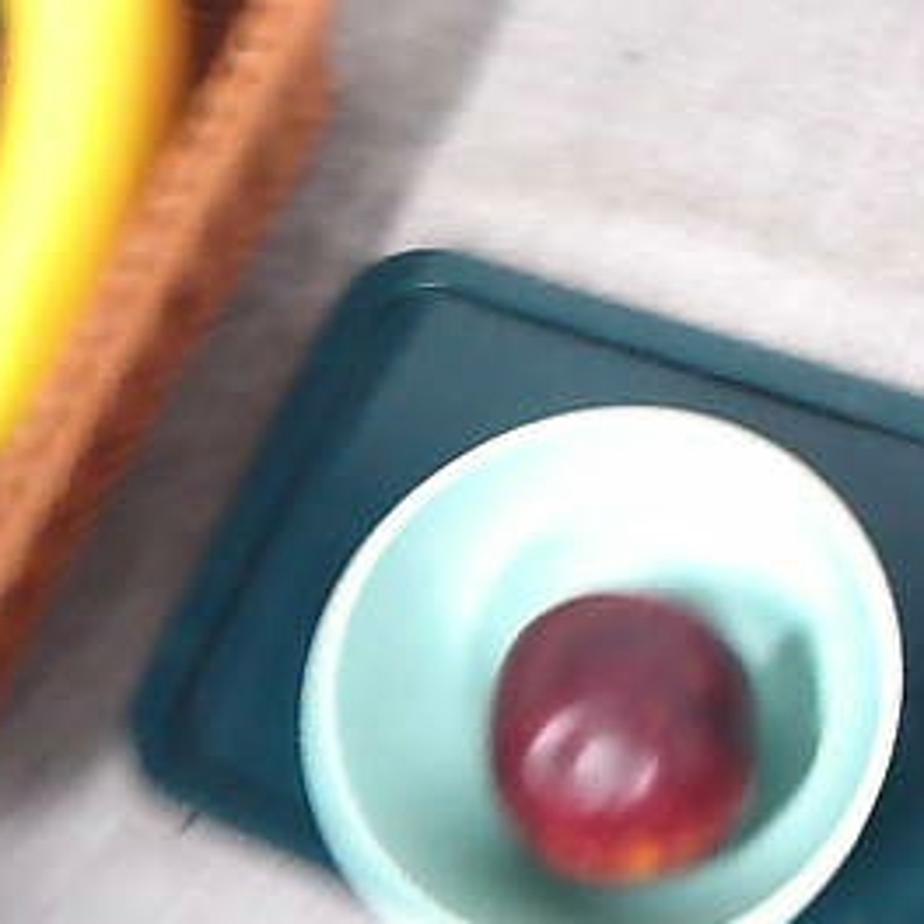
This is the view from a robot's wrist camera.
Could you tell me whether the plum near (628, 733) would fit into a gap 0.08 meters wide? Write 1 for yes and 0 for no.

1

